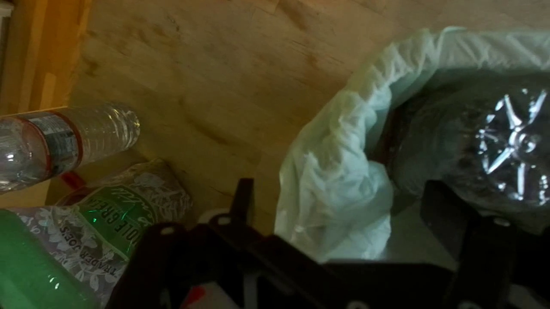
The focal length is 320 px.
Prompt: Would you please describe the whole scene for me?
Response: The view looks down on a worn, wood-toned surface in dim light. On the left are plastic bottles, including one with a green label, and on the right is a container lined with a pale bag holding a clear plastic item. Dark gripper parts show along the bottom edge.

Prompt: Is the gap between the camera and the point at column 266, row 145 smaller than 90 cm?
Response: yep

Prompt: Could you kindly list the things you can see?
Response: Plastic bottles, a lined bin, a wooden surface, dark gripper parts

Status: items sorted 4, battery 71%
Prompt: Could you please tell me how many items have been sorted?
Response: The status message says 4 items have been sorted.

Prompt: How far into the scene is the point at column 378, row 244, counting from the camera? Use cm. Use a full sentence.
Response: The point at column 378, row 244 appears at a camera distance of 15.5 cm.

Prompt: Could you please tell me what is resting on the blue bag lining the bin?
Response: The bag lining the bin is actually a pale whitish-green, and a clear plastic bottle appears to be inside it.

